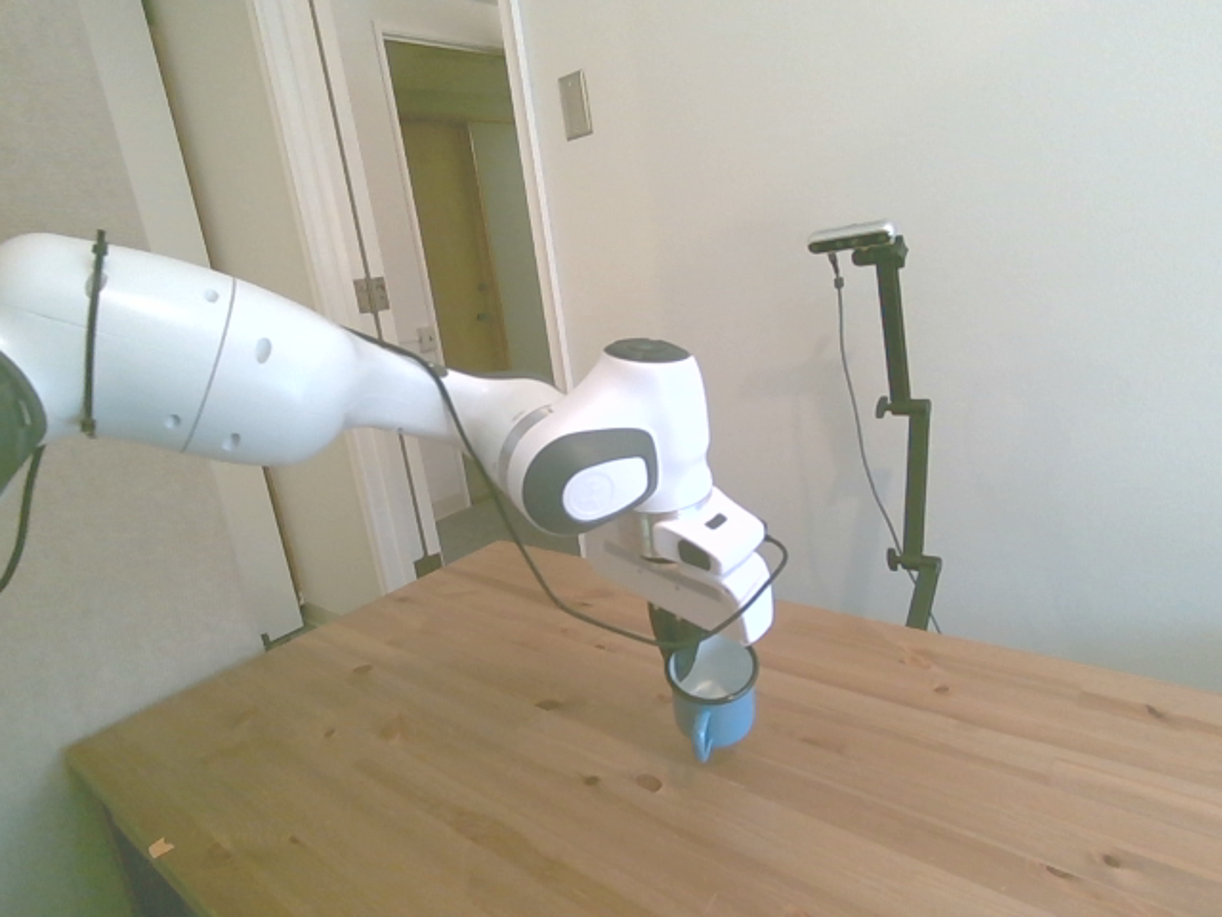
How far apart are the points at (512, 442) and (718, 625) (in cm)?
24.3
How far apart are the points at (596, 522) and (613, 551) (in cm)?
16.4
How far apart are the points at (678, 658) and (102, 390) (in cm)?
52.6
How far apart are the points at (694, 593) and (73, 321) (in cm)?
48.1
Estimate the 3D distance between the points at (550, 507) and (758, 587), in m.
0.194
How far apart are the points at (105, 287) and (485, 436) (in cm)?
29.0
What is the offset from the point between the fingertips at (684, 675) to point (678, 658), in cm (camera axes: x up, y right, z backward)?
2.4, -0.8, 2.6
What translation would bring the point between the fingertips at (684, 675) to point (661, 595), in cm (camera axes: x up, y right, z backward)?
9.1, -2.7, 6.2
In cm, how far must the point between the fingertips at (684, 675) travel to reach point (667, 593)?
11.9
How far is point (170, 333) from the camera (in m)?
0.395
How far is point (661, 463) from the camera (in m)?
0.594
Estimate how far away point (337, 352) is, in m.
0.454
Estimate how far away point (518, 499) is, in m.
0.572
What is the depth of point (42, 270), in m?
0.372
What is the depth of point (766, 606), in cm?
63.7
